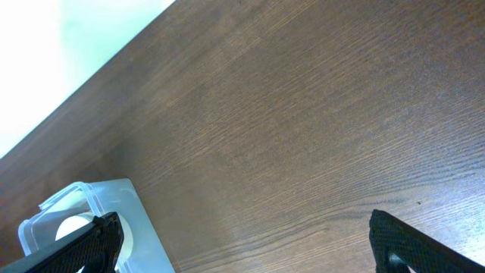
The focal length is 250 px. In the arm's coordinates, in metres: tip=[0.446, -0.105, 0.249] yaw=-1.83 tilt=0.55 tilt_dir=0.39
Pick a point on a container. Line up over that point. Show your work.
Container: at (96, 198)
Where the gripper would land: (306, 161)
Gap right in the image ≈ -0.290 m
Gap up in the image ≈ -0.057 m
Image right, in the arm's axes = (cos(yaw), sin(yaw)) = (cos(-1.83), sin(-1.83)) = (-0.256, -0.967)
Image up, in the arm's axes = (-sin(yaw), cos(yaw)) = (0.967, -0.256)
Move = gap right * image right + gap up * image up = -0.290 * (-0.256, -0.967) + (-0.057) * (0.967, -0.256) = (0.019, 0.295) m
Goal = tip + move = (0.446, -0.105) + (0.019, 0.295) = (0.465, 0.190) m
Distance to move = sqrt(0.019^2 + 0.295^2) = 0.296 m
Lined up to begin with (within 0.02 m)? 0.296 >= 0.02, so no
